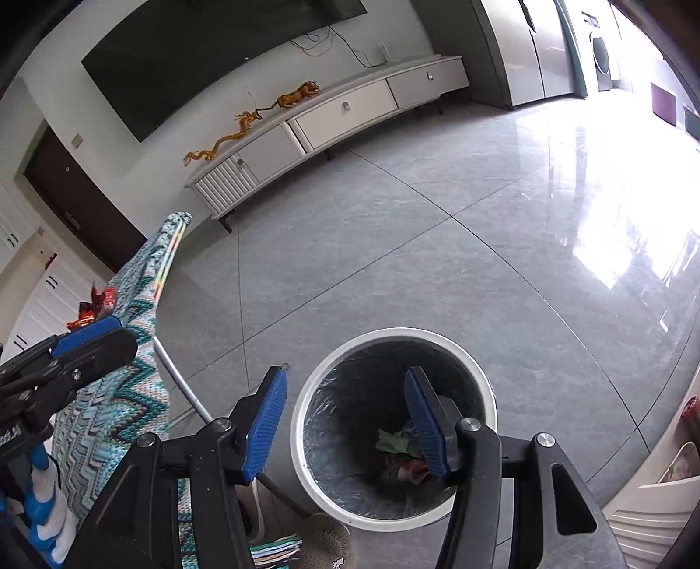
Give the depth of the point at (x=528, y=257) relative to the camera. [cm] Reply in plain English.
In camera coordinates, the point at (x=528, y=257) has a depth of 59.4 cm.
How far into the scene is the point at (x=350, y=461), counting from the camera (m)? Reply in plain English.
In camera coordinates, the point at (x=350, y=461) has a depth of 0.372 m.
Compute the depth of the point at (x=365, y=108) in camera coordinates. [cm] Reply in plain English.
From the lens, the point at (x=365, y=108) is about 120.0 cm away.
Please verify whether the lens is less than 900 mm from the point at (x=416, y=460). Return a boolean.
true
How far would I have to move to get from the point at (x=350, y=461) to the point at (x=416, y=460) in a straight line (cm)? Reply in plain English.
Going straight from the point at (x=350, y=461) to the point at (x=416, y=460) covers 11.3 cm.
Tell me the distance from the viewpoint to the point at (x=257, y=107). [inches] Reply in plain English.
The camera sees the point at (x=257, y=107) at a depth of 47.1 in.
